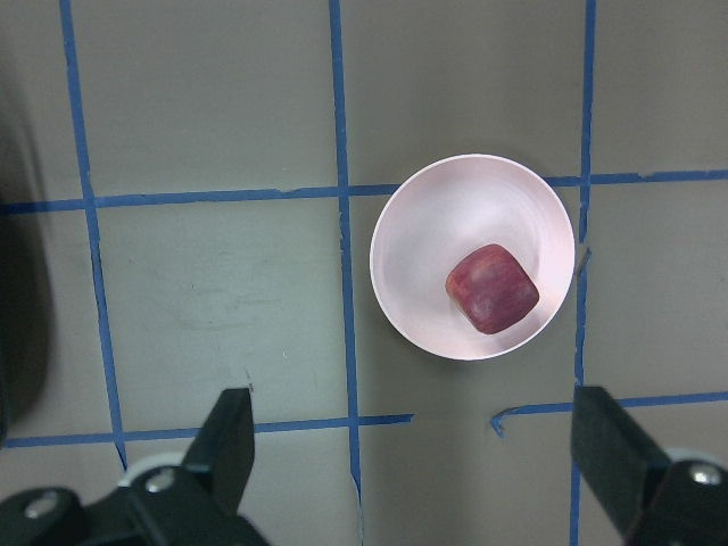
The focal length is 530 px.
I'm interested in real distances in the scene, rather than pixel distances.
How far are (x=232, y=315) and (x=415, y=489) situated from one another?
10.53 inches

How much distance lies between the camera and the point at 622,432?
117 millimetres

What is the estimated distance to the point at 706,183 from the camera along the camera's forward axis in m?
0.533

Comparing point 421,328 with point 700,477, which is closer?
point 700,477

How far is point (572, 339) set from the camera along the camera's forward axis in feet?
1.808

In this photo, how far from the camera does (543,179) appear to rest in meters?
0.522

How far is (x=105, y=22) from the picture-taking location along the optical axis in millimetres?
472

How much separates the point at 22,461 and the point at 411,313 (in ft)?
1.377

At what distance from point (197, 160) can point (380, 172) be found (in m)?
0.172

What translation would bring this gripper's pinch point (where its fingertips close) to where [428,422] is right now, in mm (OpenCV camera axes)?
(46, 120, 397)

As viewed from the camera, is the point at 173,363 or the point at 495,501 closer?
the point at 173,363

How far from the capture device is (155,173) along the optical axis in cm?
49.6

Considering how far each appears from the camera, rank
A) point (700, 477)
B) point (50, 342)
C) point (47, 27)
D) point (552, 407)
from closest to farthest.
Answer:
point (700, 477) → point (47, 27) → point (50, 342) → point (552, 407)

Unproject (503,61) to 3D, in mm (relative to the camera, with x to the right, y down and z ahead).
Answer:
(122, -197, 500)

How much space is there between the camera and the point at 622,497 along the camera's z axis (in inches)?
4.50

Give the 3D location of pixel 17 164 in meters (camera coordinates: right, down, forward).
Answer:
(-0.326, -0.098, 0.486)

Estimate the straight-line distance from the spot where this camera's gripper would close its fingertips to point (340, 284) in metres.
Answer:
0.370

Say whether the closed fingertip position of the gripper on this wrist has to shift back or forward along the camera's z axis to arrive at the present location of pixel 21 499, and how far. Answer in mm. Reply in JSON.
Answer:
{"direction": "back", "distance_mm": 67}

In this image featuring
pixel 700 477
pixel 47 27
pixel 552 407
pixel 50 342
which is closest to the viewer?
pixel 700 477

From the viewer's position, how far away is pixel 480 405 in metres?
0.556

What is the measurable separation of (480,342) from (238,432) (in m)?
0.424

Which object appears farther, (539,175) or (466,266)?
(539,175)

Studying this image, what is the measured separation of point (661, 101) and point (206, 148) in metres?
0.439

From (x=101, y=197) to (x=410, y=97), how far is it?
0.303m

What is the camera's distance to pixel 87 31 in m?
0.472

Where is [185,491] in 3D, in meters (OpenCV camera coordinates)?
(-0.034, 0.040, 0.097)

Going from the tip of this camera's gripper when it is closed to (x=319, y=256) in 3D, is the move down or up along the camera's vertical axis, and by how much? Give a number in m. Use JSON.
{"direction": "up", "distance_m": 0.053}
